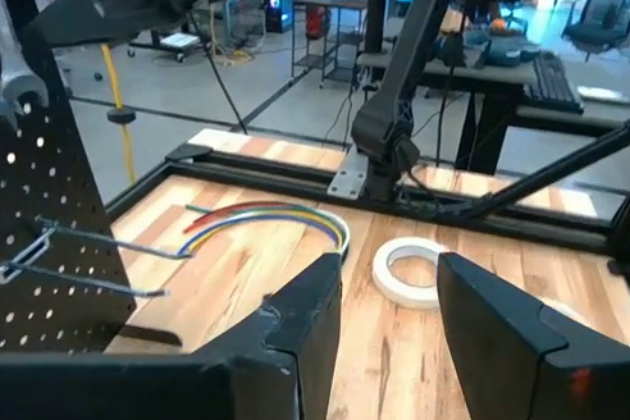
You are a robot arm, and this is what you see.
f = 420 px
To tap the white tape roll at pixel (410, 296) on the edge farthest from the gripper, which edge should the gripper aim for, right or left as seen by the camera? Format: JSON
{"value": "right"}
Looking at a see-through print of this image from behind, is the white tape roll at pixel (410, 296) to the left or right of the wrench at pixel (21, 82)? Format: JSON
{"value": "left"}
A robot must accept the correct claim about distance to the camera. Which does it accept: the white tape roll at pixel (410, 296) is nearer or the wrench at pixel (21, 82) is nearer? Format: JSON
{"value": "the wrench is nearer"}
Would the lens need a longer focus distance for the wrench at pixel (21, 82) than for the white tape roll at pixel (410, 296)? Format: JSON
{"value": "no"}
